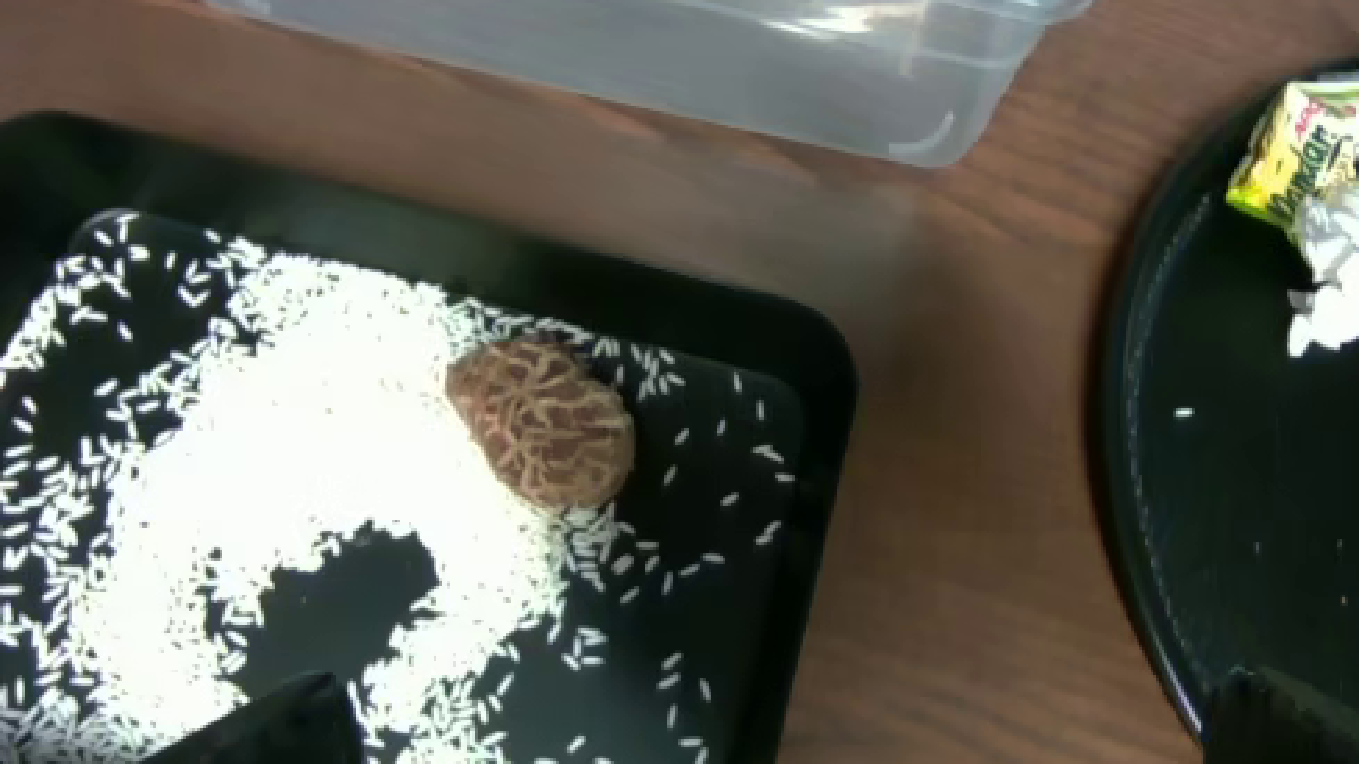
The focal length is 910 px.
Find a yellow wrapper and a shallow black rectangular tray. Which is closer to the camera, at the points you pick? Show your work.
Yellow wrapper: at (1299, 159), depth: about 32.4 cm
Shallow black rectangular tray: at (51, 170), depth: about 27.8 cm
Depths: 27.8 < 32.4
Closer: shallow black rectangular tray
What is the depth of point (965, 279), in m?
0.327
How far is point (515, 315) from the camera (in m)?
0.299
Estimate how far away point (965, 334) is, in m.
0.319
